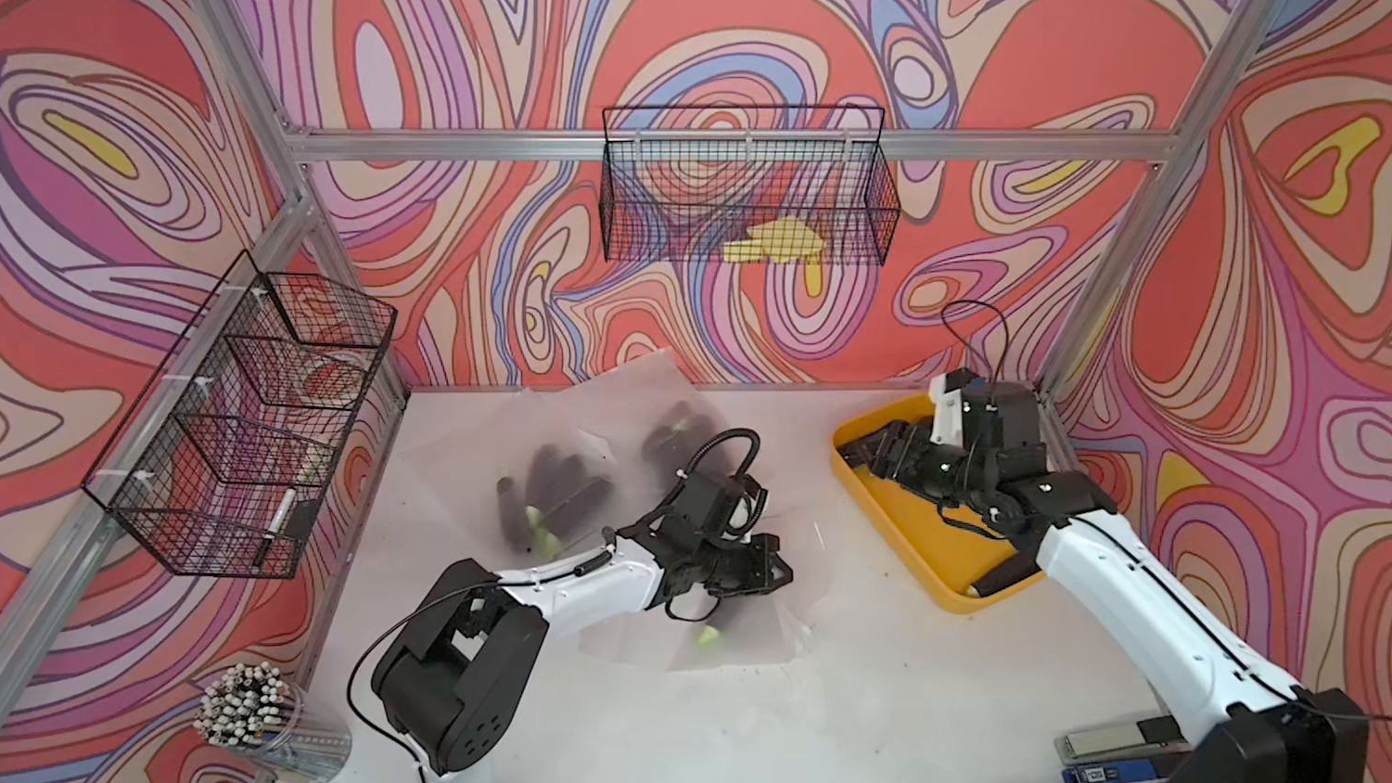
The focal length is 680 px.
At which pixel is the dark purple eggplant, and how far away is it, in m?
(511, 519), 1.019 m
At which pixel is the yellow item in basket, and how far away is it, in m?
(779, 240), 0.927 m
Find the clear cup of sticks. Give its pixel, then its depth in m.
(256, 711), 0.693 m
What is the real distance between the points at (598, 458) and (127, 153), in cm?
66.5
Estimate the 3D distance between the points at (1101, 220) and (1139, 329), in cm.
17.6
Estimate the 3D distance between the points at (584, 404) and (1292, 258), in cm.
97.5
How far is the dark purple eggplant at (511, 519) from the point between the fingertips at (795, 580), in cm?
43.4
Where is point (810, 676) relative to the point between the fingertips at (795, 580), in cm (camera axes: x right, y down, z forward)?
2.4, 13.1, 2.2
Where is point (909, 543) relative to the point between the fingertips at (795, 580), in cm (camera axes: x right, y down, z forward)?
16.7, -3.9, 6.5
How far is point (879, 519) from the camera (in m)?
0.969
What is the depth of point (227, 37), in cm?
78.8
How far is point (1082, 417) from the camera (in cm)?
117.3
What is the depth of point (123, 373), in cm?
66.5
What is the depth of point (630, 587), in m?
0.619
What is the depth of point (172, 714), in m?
0.732
